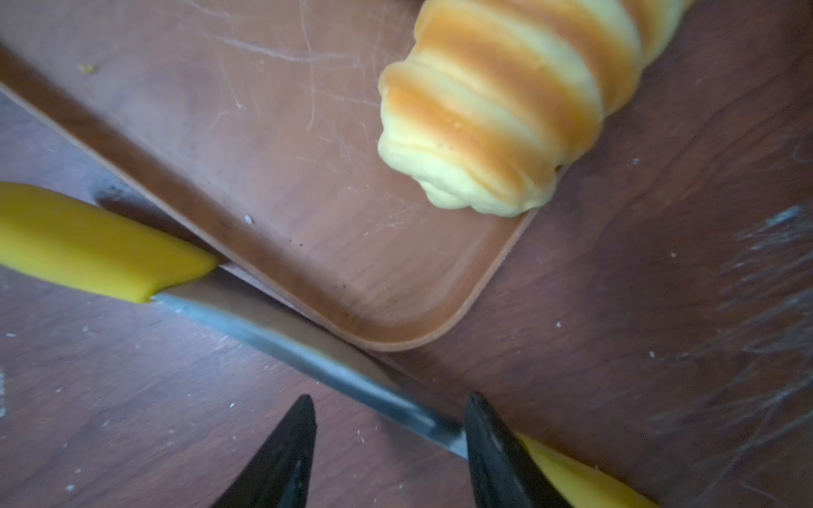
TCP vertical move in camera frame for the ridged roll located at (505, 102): up
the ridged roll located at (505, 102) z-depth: 7.6 cm
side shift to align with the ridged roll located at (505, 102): right: 2.9 cm
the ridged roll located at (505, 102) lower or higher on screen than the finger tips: higher
